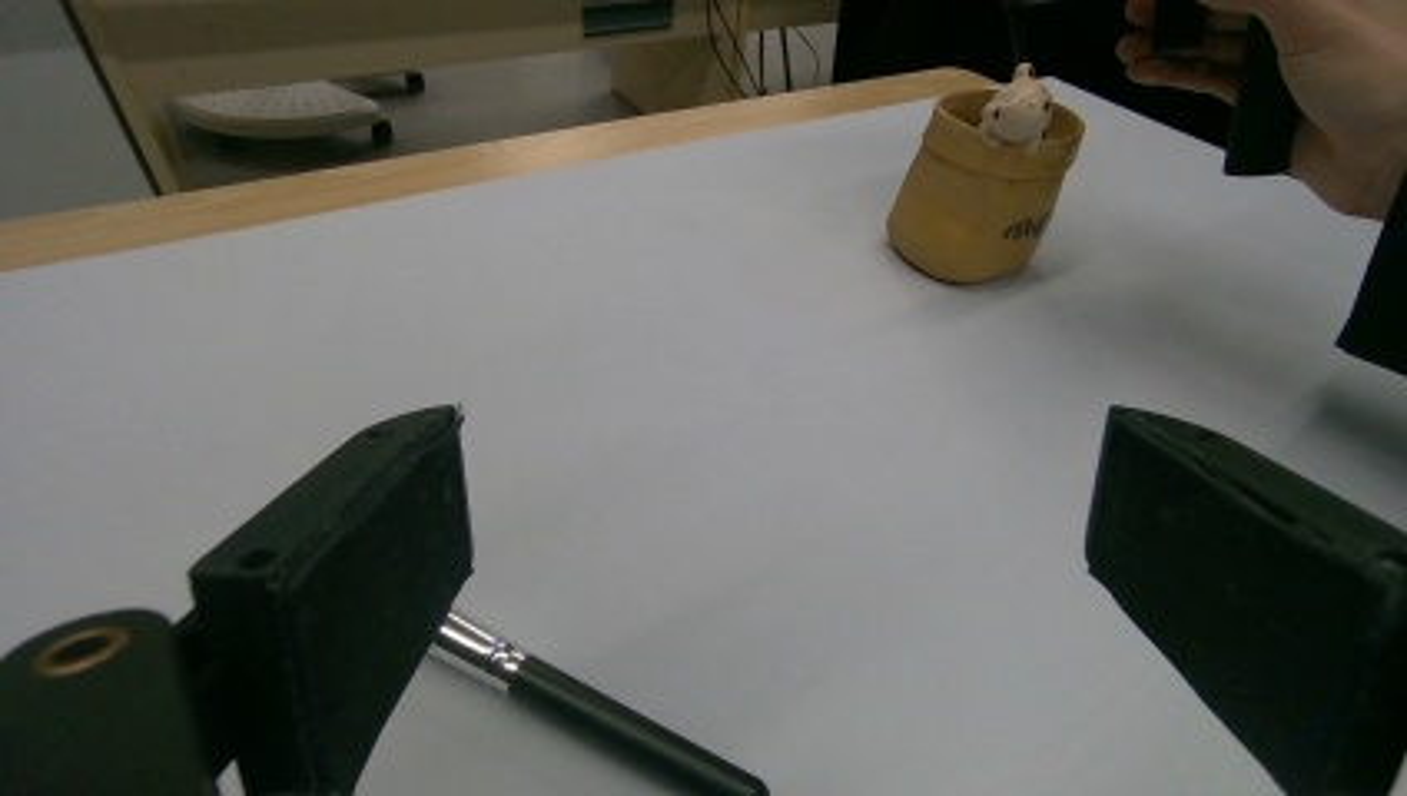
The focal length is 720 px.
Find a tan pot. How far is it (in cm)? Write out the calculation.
Pixel: (973, 207)
Edges: (917, 158), (1049, 213)
Size in pixels = sqrt((1049 - 917)^2 + (213 - 158)^2) = 143 px
True size: about 7.1 cm
Depth = focal length * true size / size in pixels = 720 * 7.1 / 143 = 35.7 cm
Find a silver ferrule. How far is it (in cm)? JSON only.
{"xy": [472, 645], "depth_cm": 20.6}
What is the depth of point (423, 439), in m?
0.08
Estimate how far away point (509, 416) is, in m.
0.28
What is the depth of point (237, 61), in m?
1.19
